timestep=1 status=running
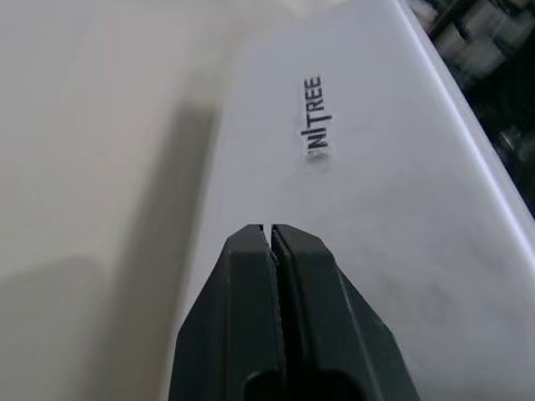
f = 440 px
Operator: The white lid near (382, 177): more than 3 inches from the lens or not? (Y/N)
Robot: Y
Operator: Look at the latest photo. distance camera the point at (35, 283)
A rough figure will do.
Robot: I'd say 5 inches.
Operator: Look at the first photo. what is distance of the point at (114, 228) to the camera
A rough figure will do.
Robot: 6 inches or so.
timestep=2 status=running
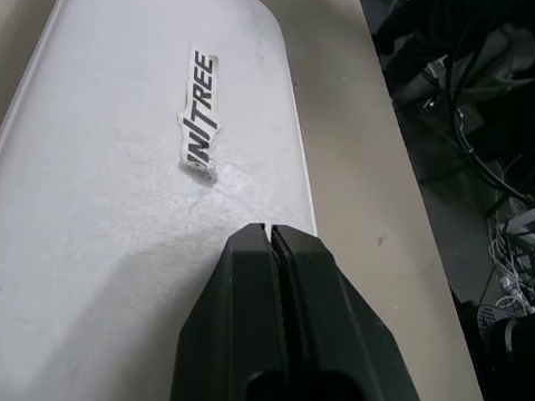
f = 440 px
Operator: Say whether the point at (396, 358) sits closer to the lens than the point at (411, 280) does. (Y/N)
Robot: Y
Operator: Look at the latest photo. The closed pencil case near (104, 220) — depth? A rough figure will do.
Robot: Maybe 3 inches.
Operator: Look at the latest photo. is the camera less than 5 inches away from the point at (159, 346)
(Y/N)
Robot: Y
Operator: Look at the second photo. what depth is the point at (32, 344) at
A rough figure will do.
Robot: Depth: 3 inches.
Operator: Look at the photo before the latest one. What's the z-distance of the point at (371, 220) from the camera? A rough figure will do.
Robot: Close to 4 inches.
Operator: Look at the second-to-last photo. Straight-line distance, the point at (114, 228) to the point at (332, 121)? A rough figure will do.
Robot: They're about 3 inches apart.
